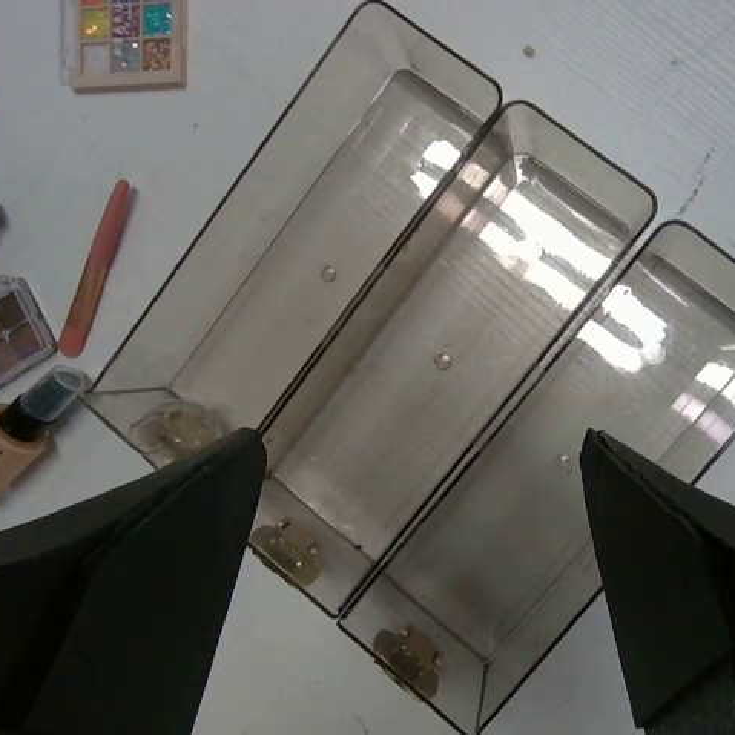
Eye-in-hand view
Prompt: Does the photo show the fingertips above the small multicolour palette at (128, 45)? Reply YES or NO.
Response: NO.

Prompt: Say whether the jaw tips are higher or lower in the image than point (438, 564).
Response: In the image, the jaw tips appear higher than point (438, 564).

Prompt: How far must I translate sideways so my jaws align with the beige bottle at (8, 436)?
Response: That's 23.5 centimeters to the left.

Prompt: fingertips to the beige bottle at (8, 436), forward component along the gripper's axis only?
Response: About 9.7 centimeters along the axis.

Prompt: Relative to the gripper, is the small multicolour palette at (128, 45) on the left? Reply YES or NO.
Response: YES

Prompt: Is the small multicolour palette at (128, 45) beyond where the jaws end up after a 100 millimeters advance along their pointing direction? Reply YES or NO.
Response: YES

